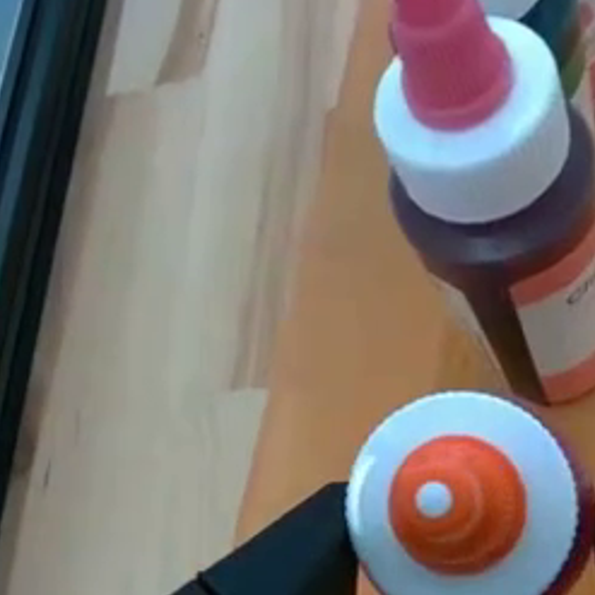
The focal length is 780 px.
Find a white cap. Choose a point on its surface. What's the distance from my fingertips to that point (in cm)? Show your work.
Where the fingertips would meet: at (484, 522), depth ≈ 11.0 cm
White cap: at (386, 545), depth ≈ 9.3 cm
Ahead = object depth - fingertip depth = 9.3 - 11.0 = -1.7 cm
Right of the fingertips ≈ -1.3 cm
Down from the fingertips ≈ 0.0 cm
Straight-line distance = sqrt(ahead^2 + right^2 + down^2) = sqrt((-1.7)^2 + (-1.3)^2 + 0.0^2) = 2.1 cm
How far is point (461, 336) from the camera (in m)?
0.192
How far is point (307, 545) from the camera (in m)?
0.084
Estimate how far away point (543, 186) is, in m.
0.120
